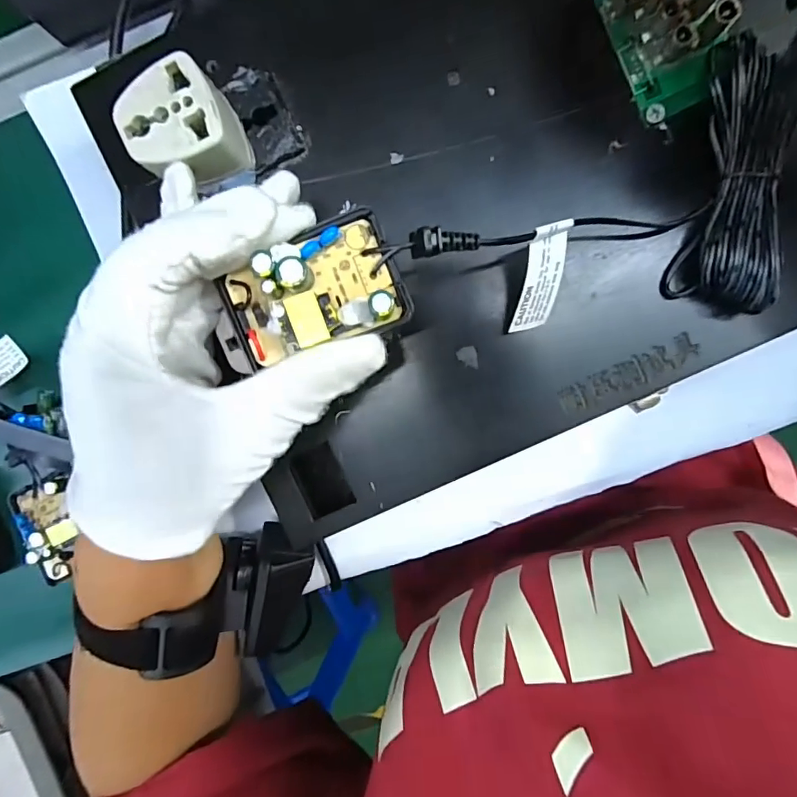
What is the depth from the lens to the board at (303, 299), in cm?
16.5
